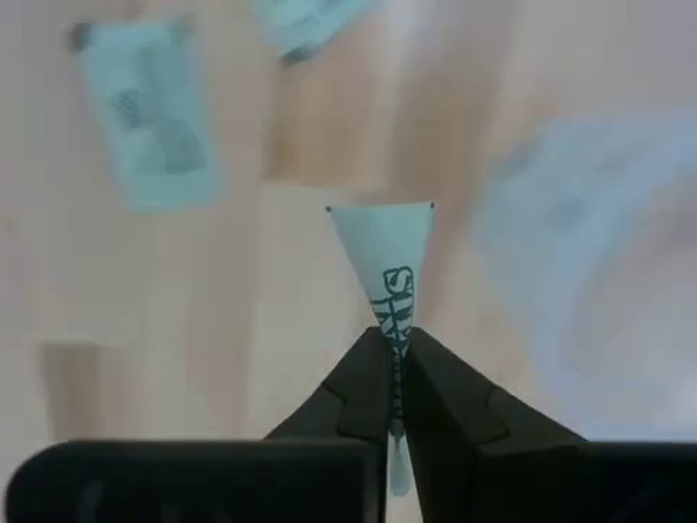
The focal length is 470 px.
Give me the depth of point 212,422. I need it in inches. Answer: 9 in.
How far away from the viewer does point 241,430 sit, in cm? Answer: 23 cm.
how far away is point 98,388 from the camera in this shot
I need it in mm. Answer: 208 mm.
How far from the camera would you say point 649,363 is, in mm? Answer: 250 mm.
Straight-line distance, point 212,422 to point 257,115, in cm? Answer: 14 cm.
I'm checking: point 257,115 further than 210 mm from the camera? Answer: No.
